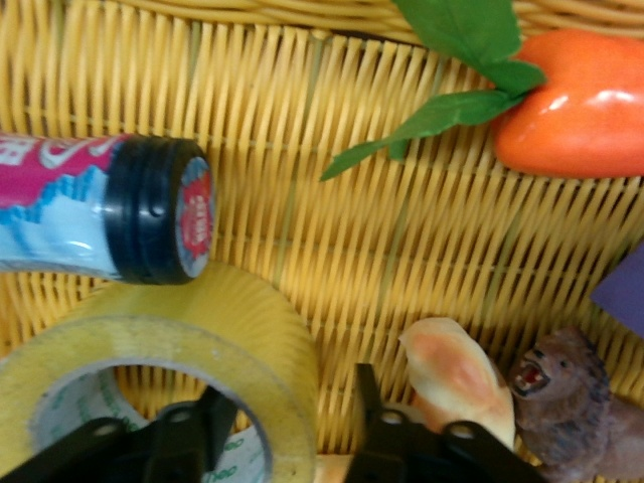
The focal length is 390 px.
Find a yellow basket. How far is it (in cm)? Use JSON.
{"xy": [276, 85], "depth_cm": 13.7}
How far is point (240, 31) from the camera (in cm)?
13.1
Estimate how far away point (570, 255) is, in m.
0.16
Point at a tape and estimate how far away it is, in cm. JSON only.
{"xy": [224, 329], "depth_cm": 12.2}
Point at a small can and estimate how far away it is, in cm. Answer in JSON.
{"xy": [115, 206], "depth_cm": 10.5}
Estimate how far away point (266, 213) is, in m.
0.15
